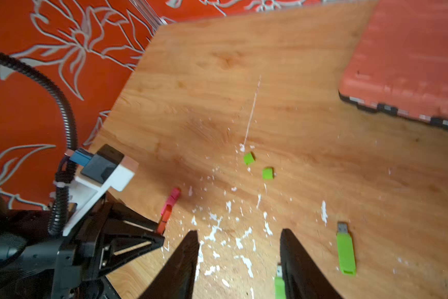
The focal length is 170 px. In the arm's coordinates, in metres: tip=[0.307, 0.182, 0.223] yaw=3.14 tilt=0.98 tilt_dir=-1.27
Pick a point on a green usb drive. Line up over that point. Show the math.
Green usb drive: pixel (345, 242)
Where the gripper would land: (295, 234)
Gap right in the image ≈ 0.065 m
Gap up in the image ≈ -0.007 m
Image right, in the arm's axes = (cos(yaw), sin(yaw)) = (cos(3.14), sin(3.14)) = (-1.000, 0.002)
Image up, in the arm's axes = (-sin(yaw), cos(yaw)) = (-0.002, -1.000)
Move = gap right × image right + gap up × image up = 0.065 × (-1.000, 0.002) + (-0.007) × (-0.002, -1.000) = (-0.065, 0.007) m
New position = tip + move = (0.307, 0.182) + (-0.065, 0.007) = (0.242, 0.189) m
Length of the move = √((-0.065)² + 0.007²) = 0.065 m
Already lined up (within 0.02 m)? 0.065 ≥ 0.02, so no
